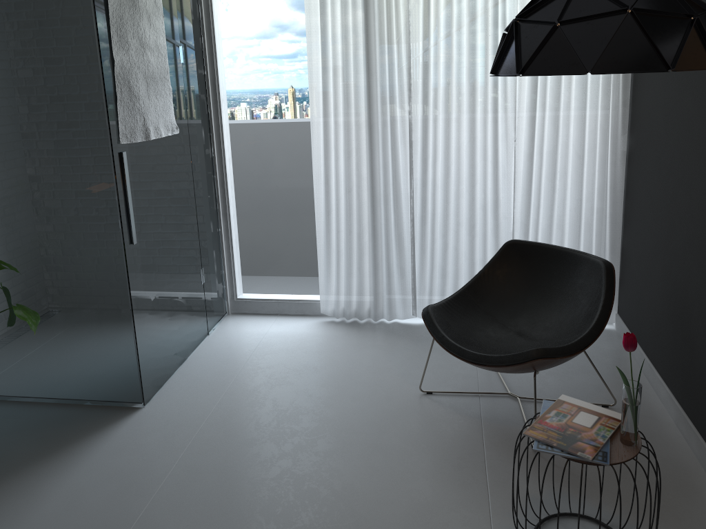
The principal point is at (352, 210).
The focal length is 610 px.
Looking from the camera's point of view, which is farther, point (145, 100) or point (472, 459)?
point (145, 100)

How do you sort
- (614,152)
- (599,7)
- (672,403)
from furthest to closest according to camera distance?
(614,152) → (672,403) → (599,7)

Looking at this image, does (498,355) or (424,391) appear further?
(424,391)

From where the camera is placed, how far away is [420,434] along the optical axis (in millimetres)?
2720

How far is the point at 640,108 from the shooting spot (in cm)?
324

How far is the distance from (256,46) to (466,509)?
2824 millimetres

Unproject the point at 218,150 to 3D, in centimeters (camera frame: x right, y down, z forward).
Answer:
(-87, -39, 393)

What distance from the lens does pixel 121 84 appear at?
9.22ft

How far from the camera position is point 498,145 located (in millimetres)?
3575

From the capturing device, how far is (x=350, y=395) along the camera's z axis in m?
3.07

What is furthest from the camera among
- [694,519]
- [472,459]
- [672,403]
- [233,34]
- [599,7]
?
[233,34]

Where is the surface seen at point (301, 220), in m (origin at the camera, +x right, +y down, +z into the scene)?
(-0.34, 0.07, 4.02)

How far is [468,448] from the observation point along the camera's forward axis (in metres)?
2.61

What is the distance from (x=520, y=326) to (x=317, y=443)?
114 centimetres

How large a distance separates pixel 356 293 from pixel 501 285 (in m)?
1.08

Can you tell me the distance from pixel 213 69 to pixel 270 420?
2.15 m

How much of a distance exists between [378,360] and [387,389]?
0.32 m

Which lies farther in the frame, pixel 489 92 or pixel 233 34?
pixel 233 34

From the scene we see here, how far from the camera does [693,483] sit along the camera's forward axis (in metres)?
2.34

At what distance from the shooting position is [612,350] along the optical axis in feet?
11.3

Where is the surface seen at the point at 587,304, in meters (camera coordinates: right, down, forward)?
(1.10, 0.44, 2.85)

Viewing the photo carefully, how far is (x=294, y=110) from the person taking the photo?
3.86 m

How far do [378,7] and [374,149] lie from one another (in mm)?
825
